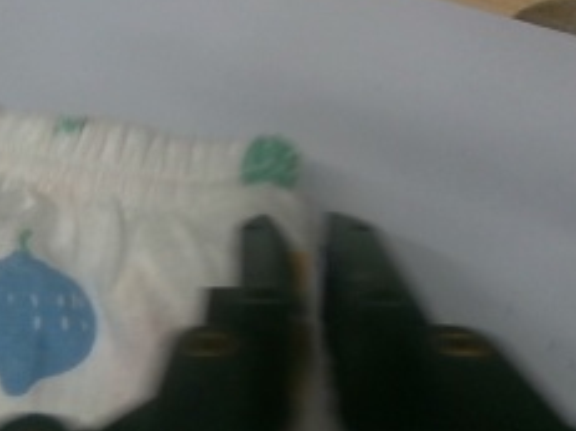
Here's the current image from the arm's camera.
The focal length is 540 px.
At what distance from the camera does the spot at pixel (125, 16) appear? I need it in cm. Looks like 16.3 cm.
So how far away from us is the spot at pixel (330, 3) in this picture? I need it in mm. Around 162 mm.
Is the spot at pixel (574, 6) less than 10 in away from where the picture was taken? yep
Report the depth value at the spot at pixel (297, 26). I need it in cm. Roughly 15.9 cm.
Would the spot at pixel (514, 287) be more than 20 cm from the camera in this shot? nope
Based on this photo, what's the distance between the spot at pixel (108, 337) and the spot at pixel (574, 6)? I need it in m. Roughly 0.176 m in a straight line.
